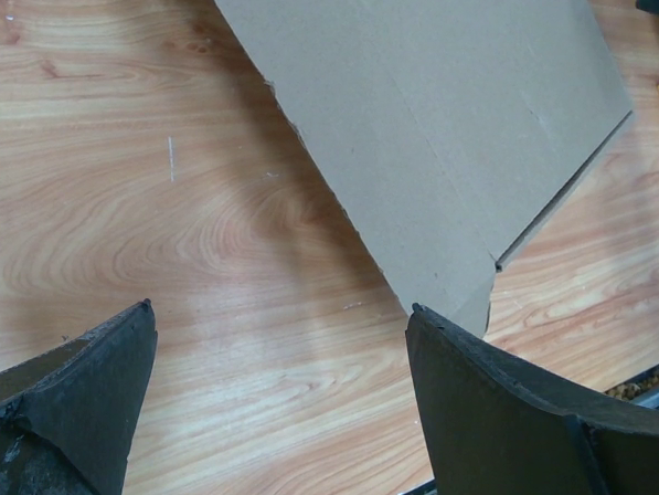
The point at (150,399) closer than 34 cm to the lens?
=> yes
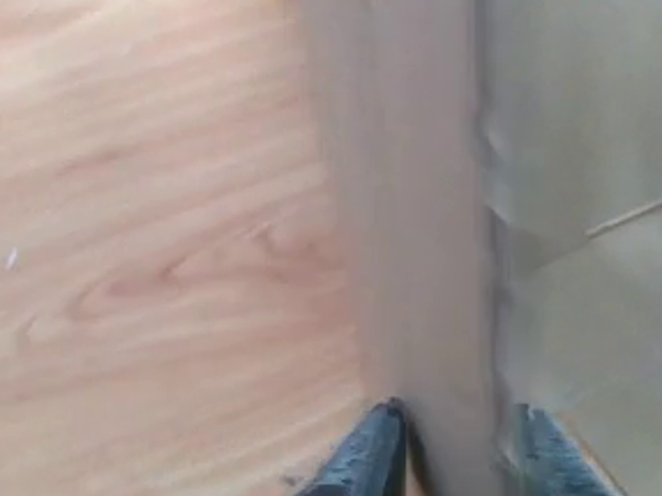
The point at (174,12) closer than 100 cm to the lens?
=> yes
